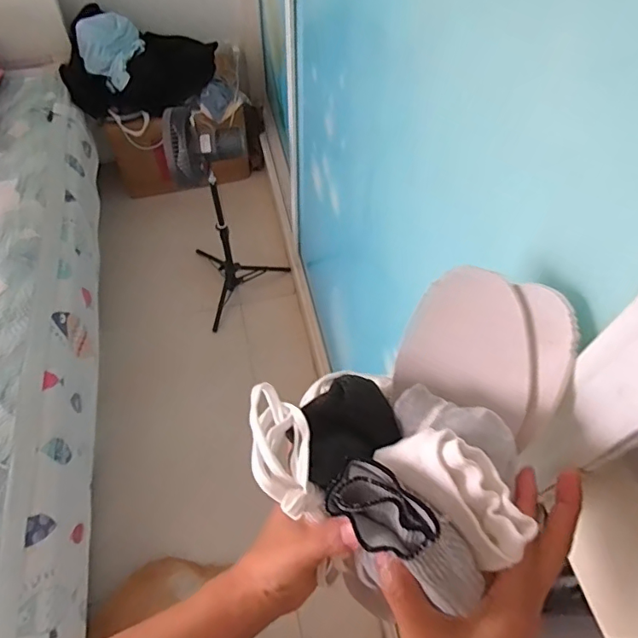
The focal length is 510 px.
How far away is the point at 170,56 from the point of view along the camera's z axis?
5.503 ft

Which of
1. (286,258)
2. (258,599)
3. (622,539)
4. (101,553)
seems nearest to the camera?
(258,599)

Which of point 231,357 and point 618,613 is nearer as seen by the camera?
point 618,613

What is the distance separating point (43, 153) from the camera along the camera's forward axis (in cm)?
142.4

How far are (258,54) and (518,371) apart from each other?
6.157 feet

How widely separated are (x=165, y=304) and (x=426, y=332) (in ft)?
4.99

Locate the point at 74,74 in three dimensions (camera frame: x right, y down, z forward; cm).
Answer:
(-77.7, -77.7, 155.6)

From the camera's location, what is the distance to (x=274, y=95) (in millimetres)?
1952

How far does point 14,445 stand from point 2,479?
0.217ft

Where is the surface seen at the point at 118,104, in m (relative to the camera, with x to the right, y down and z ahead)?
(-0.677, -0.726, 1.668)

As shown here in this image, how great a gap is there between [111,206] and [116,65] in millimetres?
536

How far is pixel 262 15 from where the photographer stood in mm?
1741

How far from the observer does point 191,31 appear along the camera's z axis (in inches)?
70.42

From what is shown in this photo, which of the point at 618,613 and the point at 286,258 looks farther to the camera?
the point at 286,258

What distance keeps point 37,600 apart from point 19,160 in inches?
44.68

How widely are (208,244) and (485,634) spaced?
1.68m

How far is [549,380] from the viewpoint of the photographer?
318 mm

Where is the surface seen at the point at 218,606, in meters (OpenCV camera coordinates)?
(-0.068, 0.192, 0.346)

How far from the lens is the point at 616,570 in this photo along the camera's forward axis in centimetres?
42.3

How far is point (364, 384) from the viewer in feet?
1.12

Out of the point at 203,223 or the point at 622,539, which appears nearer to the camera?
the point at 622,539

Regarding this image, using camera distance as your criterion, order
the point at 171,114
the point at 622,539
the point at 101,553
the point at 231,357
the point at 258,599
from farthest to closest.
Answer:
the point at 231,357, the point at 101,553, the point at 171,114, the point at 622,539, the point at 258,599

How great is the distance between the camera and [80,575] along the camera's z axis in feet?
3.48
